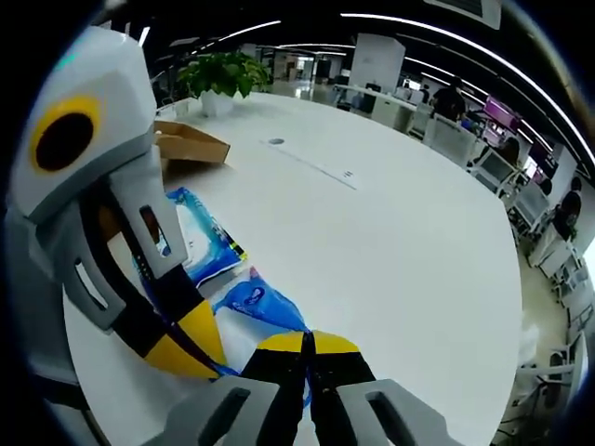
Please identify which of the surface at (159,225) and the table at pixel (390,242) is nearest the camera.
The surface at (159,225) is closer.

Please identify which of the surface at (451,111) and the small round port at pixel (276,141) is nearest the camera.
The small round port at pixel (276,141) is closer.

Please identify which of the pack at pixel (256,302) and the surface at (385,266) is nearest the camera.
The pack at pixel (256,302) is closer.

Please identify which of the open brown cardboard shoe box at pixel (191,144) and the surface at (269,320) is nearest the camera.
The surface at (269,320) is closer.

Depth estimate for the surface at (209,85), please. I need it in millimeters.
It's roughly 480 mm from the lens.

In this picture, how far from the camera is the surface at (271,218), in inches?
10.7 in or so.

